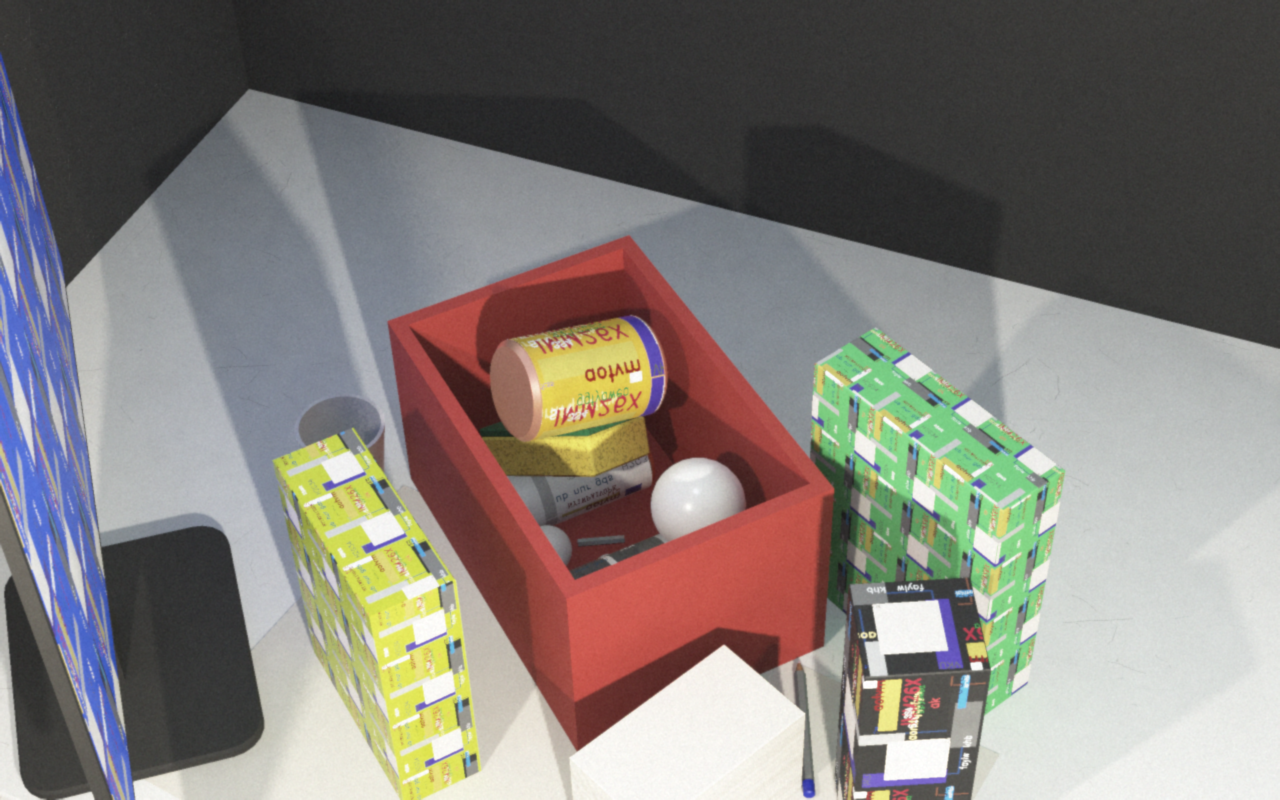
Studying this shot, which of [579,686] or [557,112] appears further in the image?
[557,112]

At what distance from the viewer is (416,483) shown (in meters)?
1.621

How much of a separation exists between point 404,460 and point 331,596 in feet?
0.984

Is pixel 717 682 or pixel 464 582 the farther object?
pixel 464 582

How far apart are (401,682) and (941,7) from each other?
2.278 ft

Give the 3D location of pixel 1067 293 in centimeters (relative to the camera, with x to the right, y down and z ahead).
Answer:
(36.6, -9.1, 176.8)

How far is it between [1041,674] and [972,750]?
216 mm

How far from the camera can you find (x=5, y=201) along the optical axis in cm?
127.6

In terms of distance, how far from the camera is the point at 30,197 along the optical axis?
1461 mm

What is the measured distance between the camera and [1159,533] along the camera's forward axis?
1.577 m

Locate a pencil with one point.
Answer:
[807, 744]

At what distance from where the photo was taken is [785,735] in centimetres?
135.6

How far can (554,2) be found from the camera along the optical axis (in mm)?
1781

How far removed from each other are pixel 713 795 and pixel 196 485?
536 mm

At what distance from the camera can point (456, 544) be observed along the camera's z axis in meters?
1.566

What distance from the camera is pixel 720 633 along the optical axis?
143.2cm

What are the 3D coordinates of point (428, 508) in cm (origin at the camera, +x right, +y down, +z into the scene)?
(-16.5, 8.5, 161.2)

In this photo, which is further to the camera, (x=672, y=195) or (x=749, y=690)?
(x=672, y=195)

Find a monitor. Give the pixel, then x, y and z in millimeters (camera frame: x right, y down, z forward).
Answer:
(61,563), at (-320, 90, 1143)
